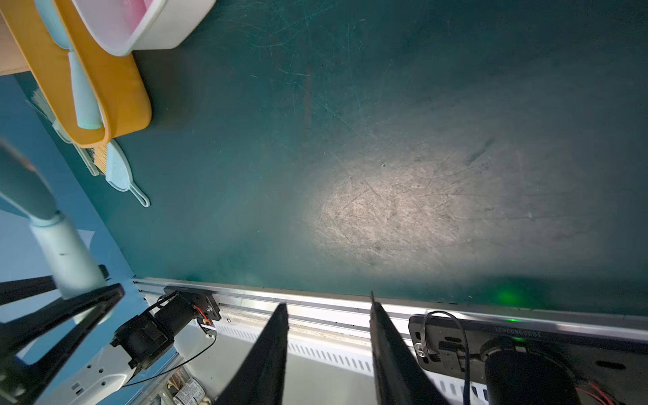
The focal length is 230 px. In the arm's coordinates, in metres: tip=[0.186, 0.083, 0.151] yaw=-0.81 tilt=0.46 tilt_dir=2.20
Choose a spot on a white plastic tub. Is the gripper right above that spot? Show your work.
White plastic tub: pixel (127, 26)
Where the gripper would land: (394, 191)
Error right in the image ≈ -0.284 m
Error up in the image ≈ 0.139 m
Image right, in the arm's axes = (cos(yaw), sin(yaw)) = (cos(-0.81), sin(-0.81)) = (0.689, -0.724)
Image up, in the arm's axes = (-sin(yaw), cos(yaw)) = (0.724, 0.689)
Move = error right × image right + error up × image up = -0.284 × (0.689, -0.724) + 0.139 × (0.724, 0.689) = (-0.095, 0.301) m
Goal = tip + move = (0.186, 0.083) + (-0.095, 0.301) = (0.091, 0.384) m
Length of the move = √((-0.095)² + 0.301²) = 0.316 m
Lined up (within 0.02 m)? 0.316 ≥ 0.02, so no
